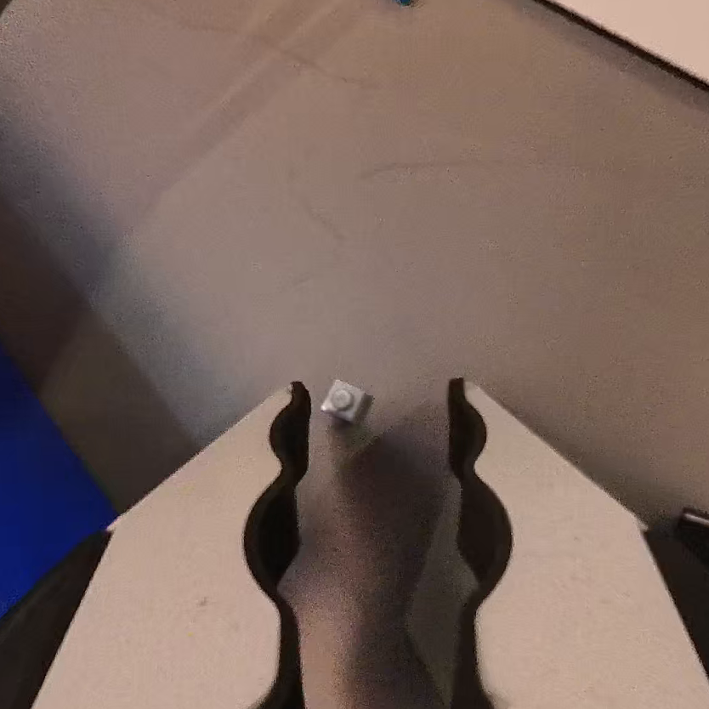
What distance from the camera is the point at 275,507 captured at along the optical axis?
0.098m

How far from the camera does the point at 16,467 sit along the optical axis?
142 mm

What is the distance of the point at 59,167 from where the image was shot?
21.2 cm

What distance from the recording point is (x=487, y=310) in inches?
6.31

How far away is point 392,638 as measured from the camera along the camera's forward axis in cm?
14.4

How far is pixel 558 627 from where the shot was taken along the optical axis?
74mm
